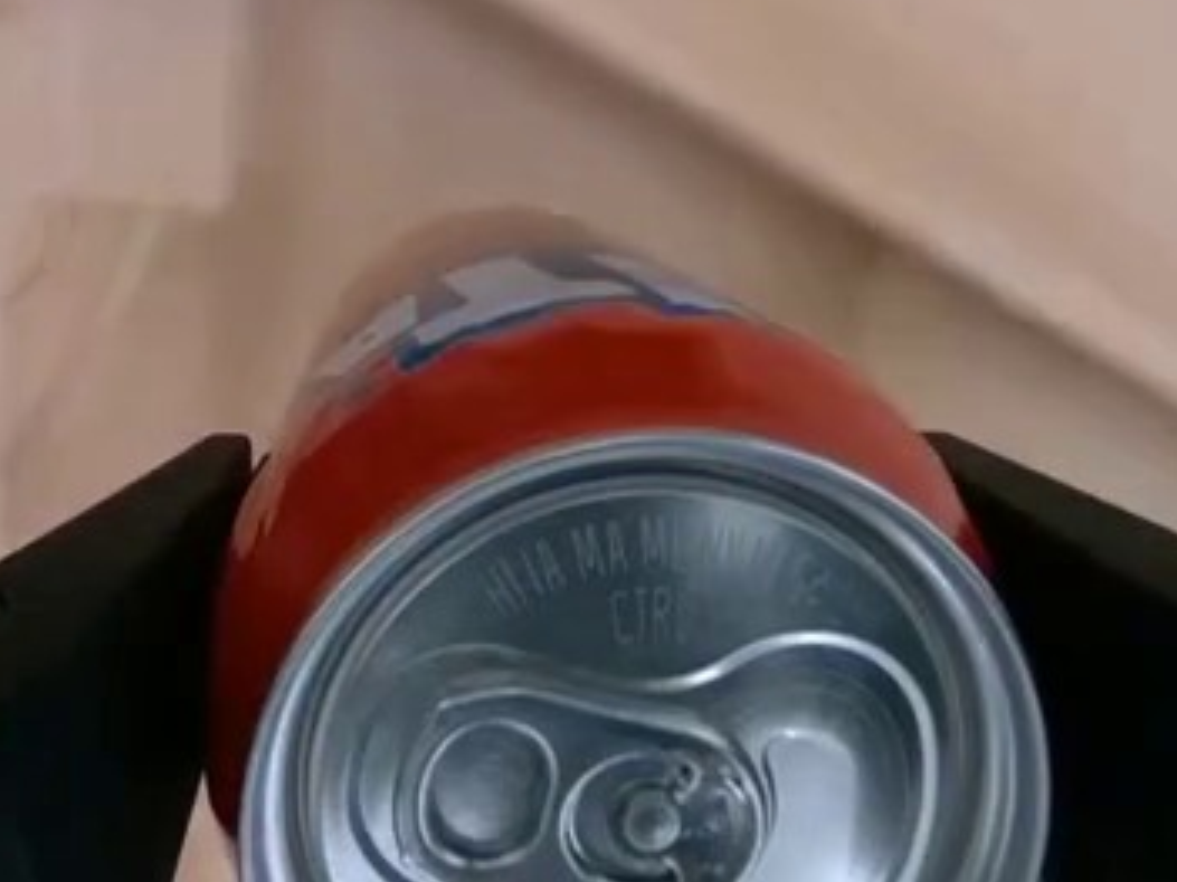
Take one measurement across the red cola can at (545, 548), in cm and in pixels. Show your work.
Physical size: about 5.3 cm
Edges: (233, 548), (977, 548)
Size in the image = 977 - 233 = 744 px
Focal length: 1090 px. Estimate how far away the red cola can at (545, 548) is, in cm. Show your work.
Depth = focal length * physical size / size in the image = 1090 * 5.3 / 744 = 7.8 cm
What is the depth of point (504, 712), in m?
0.07
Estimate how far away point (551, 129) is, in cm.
22.4
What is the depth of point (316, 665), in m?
0.07
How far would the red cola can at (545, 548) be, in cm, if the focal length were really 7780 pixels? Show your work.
Depth = focal length * physical size / size in the image = 7780 * 5.3 / 744 = 55.4 cm
